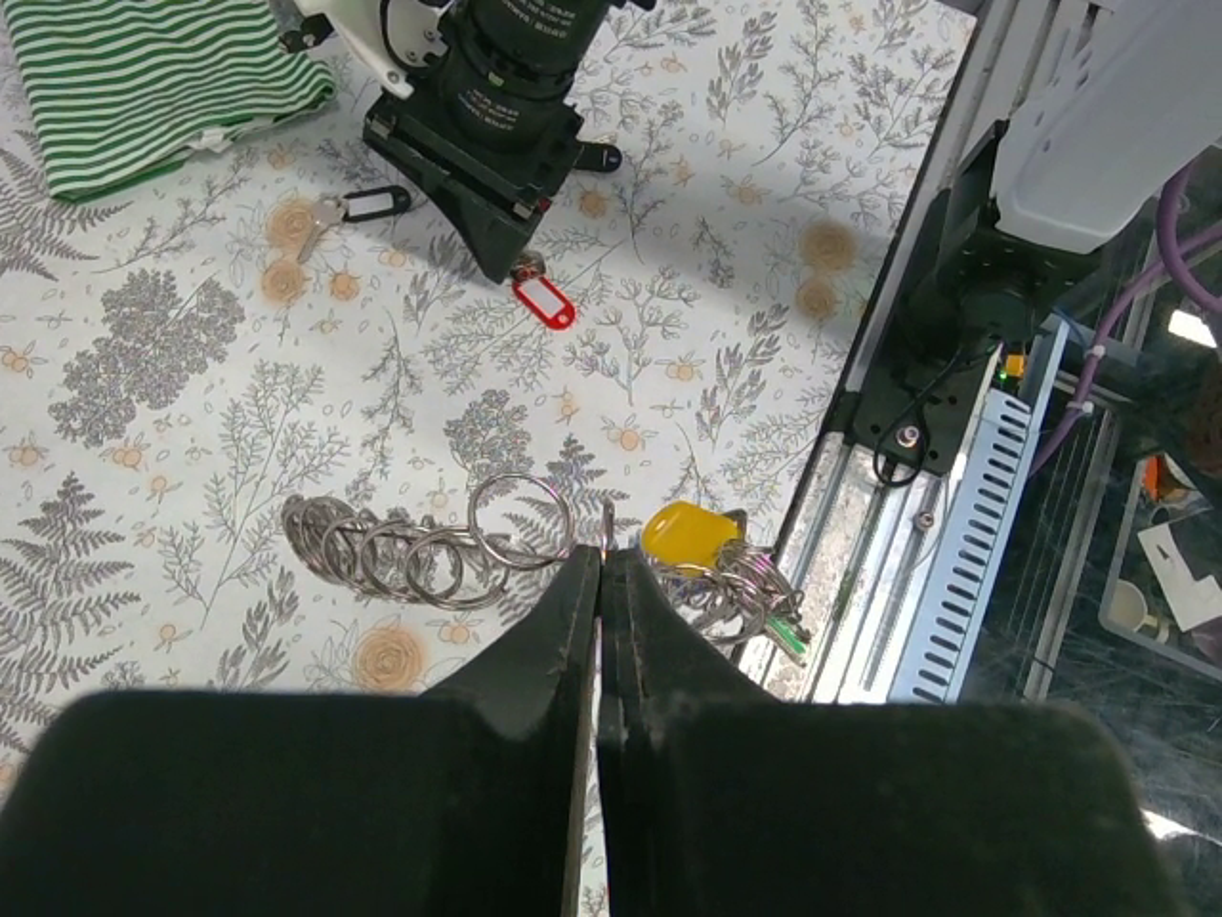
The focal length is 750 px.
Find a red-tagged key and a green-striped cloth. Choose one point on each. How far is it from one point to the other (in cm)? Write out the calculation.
Red-tagged key: at (537, 295), depth ≈ 48.0 cm
Green-striped cloth: at (138, 85), depth ≈ 48.8 cm
Offset across the image ≈ 30.3 cm
Depth offset = 48.8 - 48.0 = 0.8 cm
Total distance = sqrt(offset across the image^2 + depth offset^2) = sqrt(30.3^2 + 0.8^2) = 30.3 cm
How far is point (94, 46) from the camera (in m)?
0.49
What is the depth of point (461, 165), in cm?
37.6
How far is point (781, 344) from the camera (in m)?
0.48
